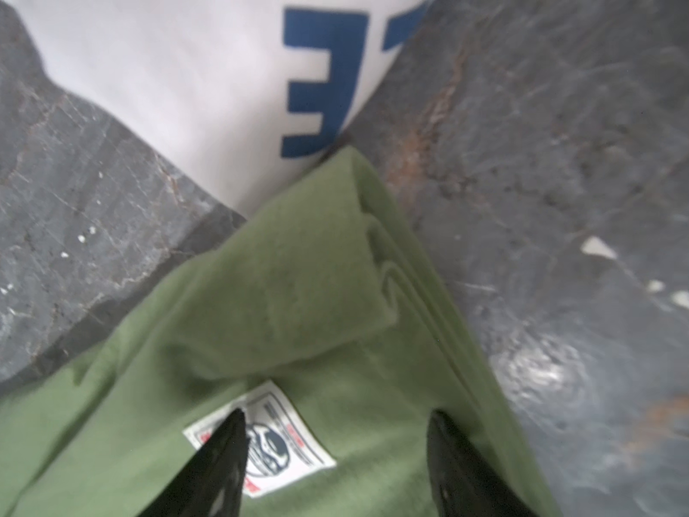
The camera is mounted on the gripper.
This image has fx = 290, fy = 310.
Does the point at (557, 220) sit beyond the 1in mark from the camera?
yep
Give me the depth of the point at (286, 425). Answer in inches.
Somewhere near 3.9in.
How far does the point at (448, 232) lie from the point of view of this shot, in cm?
Close to 8.8cm.
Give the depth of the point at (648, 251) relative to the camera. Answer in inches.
About 3.1in.
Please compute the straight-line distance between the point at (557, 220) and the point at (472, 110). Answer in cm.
Approximately 3.7cm.
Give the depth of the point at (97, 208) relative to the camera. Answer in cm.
Approximately 11.6cm.
